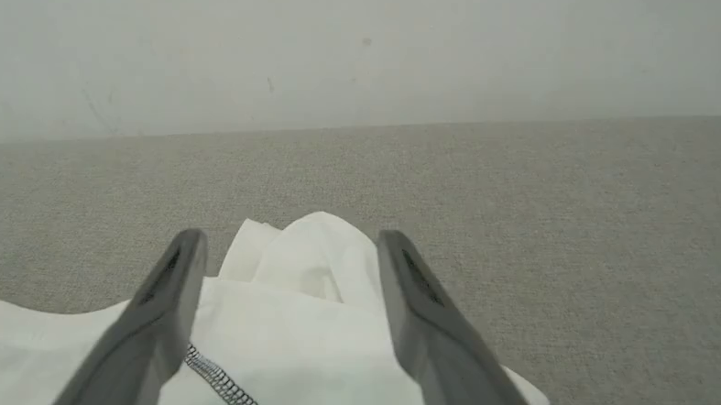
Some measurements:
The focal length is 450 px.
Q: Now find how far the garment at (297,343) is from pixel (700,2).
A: About 57.4 cm
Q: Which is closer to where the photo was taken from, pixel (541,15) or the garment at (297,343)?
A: The garment at (297,343)
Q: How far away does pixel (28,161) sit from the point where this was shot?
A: About 41.8 cm
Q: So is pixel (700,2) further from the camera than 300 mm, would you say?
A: Yes
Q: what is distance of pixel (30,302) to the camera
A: About 25.5 cm
